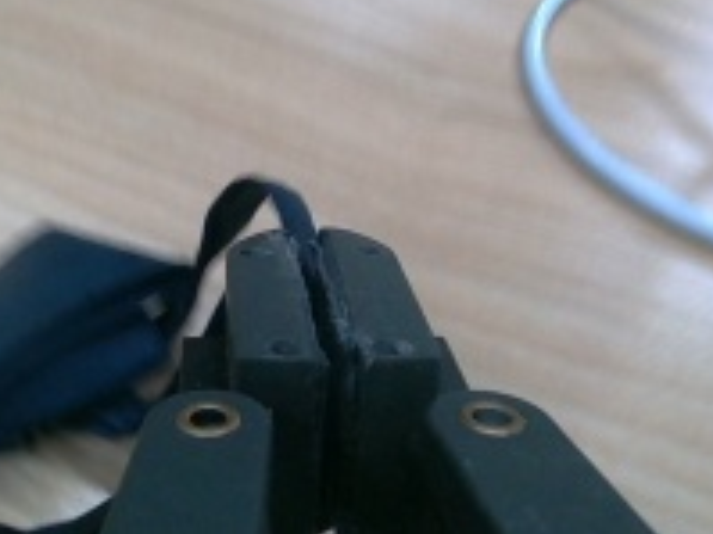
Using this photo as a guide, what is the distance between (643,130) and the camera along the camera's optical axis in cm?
20.1

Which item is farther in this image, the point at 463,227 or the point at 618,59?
the point at 618,59

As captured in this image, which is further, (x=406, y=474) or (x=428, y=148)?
(x=428, y=148)

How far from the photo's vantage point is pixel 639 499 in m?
0.138

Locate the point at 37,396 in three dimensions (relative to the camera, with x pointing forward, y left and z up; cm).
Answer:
(13.0, 5.6, -2.3)

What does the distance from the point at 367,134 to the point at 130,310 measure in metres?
0.078

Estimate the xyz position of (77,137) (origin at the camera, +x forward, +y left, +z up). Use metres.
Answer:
(0.187, 0.070, 0.032)

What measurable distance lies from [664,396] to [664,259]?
0.112ft

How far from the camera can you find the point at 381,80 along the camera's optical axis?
0.208 m

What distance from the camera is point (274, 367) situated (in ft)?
0.255

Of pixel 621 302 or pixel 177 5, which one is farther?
pixel 177 5

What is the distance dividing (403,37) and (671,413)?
124 millimetres

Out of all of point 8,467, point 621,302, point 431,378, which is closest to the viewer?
point 431,378

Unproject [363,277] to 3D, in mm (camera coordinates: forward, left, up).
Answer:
(94, -1, -1)

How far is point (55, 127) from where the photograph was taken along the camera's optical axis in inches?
7.44

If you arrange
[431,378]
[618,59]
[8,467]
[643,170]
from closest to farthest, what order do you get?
[431,378], [8,467], [643,170], [618,59]

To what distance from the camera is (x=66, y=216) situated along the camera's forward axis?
170 mm

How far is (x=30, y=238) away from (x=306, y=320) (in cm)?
9.7

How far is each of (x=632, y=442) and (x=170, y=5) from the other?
17.2 centimetres

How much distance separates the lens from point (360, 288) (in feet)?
0.301

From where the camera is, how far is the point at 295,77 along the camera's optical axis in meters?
0.207

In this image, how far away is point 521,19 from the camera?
0.756 feet

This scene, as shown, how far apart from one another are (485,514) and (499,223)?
0.120 m
